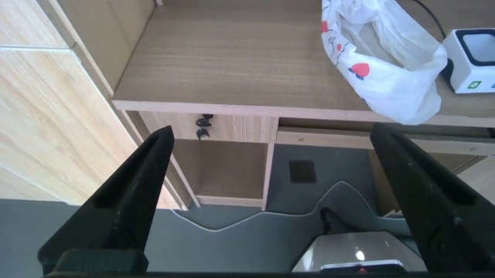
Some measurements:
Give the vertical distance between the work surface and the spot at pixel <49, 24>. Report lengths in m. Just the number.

0.15

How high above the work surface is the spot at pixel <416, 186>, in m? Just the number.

0.26

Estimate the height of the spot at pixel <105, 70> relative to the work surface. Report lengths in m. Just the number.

0.04

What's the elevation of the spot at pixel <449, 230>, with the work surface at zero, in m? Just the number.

0.27

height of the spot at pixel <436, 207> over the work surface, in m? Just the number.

0.27

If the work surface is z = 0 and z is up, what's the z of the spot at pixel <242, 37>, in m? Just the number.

0.00

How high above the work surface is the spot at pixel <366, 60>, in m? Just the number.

0.10

